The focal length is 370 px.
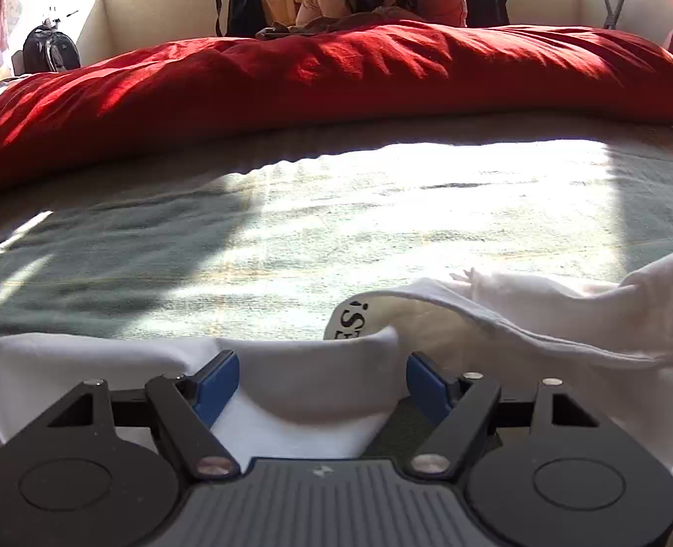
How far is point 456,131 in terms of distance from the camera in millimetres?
429

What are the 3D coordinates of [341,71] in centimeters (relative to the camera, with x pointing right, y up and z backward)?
(0.8, 26.1, -42.9)

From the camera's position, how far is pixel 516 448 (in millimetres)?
62

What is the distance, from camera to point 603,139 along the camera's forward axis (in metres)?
0.413

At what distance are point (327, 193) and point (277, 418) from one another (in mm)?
232

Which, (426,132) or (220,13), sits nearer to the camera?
(426,132)

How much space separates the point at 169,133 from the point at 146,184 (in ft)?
0.306

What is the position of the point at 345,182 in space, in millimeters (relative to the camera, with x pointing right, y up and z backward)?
(9, 89, -355)

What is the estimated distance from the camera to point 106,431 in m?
0.064

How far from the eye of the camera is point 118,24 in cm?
153.8

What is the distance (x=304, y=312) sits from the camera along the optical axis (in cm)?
23.4

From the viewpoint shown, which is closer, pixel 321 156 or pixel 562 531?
pixel 562 531

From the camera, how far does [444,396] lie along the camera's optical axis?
0.332 feet

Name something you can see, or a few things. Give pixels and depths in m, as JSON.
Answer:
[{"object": "red quilt", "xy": [326, 82], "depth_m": 0.430}]

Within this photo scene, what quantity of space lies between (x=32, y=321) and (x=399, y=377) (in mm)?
305

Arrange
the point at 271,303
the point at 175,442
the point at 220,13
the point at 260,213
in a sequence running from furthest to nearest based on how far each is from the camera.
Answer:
the point at 220,13 → the point at 260,213 → the point at 271,303 → the point at 175,442

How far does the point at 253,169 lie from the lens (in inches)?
15.56

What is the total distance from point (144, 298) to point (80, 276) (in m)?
0.094
